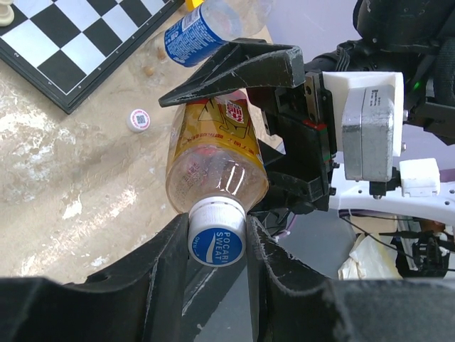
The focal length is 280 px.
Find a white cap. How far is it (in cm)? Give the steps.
Location: (217, 236)
Edge pixels: (215, 266), (218, 197)
Apparent size = √((218 - 215)² + (266 - 197)²) = 69 px
Physical size ≈ 3.5 cm
Distance from the camera = focal length × physical size / apparent size = 280 × 3.5 / 69 = 14.2 cm
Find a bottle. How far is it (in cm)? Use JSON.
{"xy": [217, 181], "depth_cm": 16.2}
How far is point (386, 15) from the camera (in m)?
0.19
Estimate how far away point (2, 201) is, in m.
0.27
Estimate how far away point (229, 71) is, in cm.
19.3
